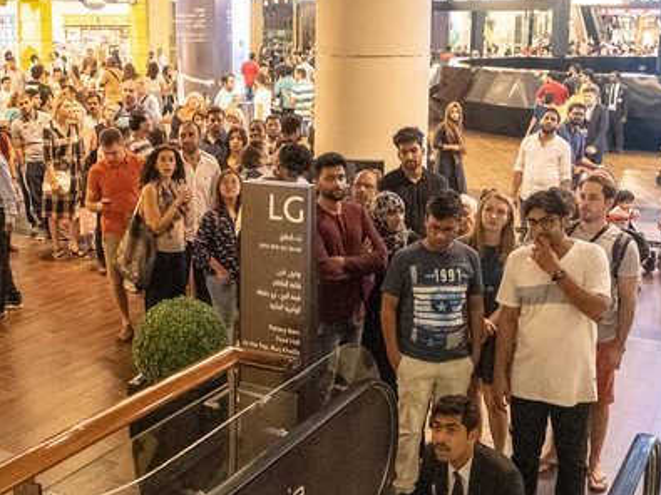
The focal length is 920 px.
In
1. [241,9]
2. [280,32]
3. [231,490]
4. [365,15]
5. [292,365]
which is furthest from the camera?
[280,32]

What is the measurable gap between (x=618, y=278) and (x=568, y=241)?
0.47 m

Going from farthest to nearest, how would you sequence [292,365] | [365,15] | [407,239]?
[365,15], [407,239], [292,365]

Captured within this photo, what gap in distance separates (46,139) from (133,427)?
646cm

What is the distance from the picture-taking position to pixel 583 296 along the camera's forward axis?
4.06m

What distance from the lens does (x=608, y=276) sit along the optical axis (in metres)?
4.13

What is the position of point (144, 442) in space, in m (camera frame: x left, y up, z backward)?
(0.74, -0.78, -3.63)

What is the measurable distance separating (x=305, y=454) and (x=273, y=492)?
28 cm

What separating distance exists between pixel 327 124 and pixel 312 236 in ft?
10.1

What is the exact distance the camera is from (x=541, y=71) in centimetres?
2105

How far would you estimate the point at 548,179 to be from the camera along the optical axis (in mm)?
8563

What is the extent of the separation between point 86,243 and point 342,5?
4.59 m

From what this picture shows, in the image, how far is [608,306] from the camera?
4.16 metres

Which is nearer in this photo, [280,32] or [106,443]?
[106,443]

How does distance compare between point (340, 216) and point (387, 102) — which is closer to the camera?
point (340, 216)

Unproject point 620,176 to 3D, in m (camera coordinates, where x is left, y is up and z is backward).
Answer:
(-4.86, 1.21, -15.71)

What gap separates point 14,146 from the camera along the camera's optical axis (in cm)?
1031

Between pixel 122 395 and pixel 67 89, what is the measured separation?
585 centimetres

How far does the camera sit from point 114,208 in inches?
282

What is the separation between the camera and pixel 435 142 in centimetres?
930

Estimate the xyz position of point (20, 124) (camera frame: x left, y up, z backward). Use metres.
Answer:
(3.51, 1.39, -10.16)

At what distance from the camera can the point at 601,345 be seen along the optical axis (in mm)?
4744
